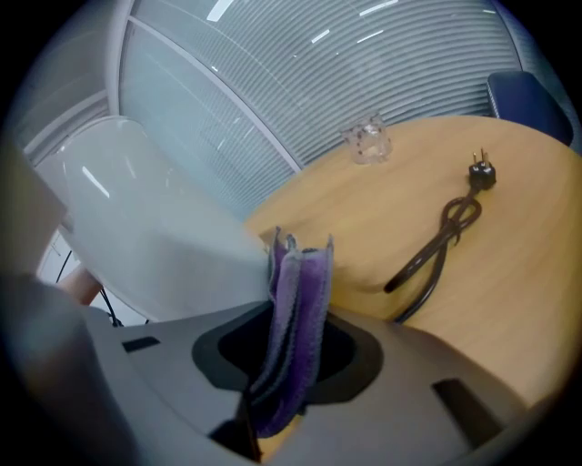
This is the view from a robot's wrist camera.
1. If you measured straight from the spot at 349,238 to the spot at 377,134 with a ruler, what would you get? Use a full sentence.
The distance from the spot at 349,238 to the spot at 377,134 is 20.1 cm.
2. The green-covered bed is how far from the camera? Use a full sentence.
I'd need a view that shows the green-covered bed, and this one doesn't.
